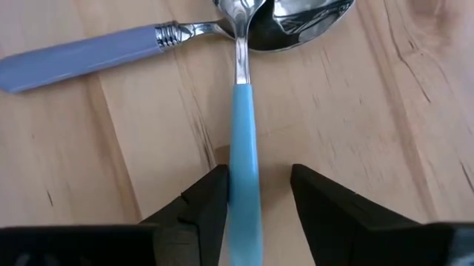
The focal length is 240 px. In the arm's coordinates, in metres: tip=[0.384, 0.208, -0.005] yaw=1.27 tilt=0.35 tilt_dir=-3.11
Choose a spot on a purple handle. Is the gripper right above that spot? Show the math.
Purple handle: pixel (81, 55)
Going straight down, the gripper lands at: (264, 174)
Gap right in the picture ~ -0.078 m
Gap up in the picture ~ 0.053 m
Picture right, in the arm's axes = (cos(yaw), sin(yaw)) = (cos(1.27), sin(1.27)) = (0.296, 0.955)
Picture up, in the arm's axes = (-sin(yaw), cos(yaw)) = (-0.955, 0.296)
Move = gap right * picture right + gap up * picture up = -0.078 * (0.296, 0.955) + 0.053 * (-0.955, 0.296) = (-0.074, -0.059) m
Target = tip + move = (0.384, 0.208) + (-0.074, -0.059) = (0.310, 0.149) m
Distance to move = sqrt((-0.074)**2 + (-0.059)**2) = 0.095 m
Lined up (within 0.02 m)? 0.095 >= 0.02, so no
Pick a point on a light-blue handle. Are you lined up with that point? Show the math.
Light-blue handle: pixel (243, 148)
Going straight down, the gripper lands at: (264, 174)
Gap right in the picture ~ -0.008 m
Gap up in the picture ~ 0.013 m
Picture right, in the arm's axes = (cos(yaw), sin(yaw)) = (cos(1.27), sin(1.27)) = (0.296, 0.955)
Picture up, in the arm's axes = (-sin(yaw), cos(yaw)) = (-0.955, 0.296)
Move = gap right * picture right + gap up * picture up = -0.008 * (0.296, 0.955) + 0.013 * (-0.955, 0.296) = (-0.015, -0.004) m
Target = tip + move = (0.384, 0.208) + (-0.015, -0.004) = (0.369, 0.204) m
Distance to move = sqrt((-0.015)**2 + (-0.004)**2) = 0.016 m
Lined up (within 0.02 m)? 0.016 < 0.02, so yes
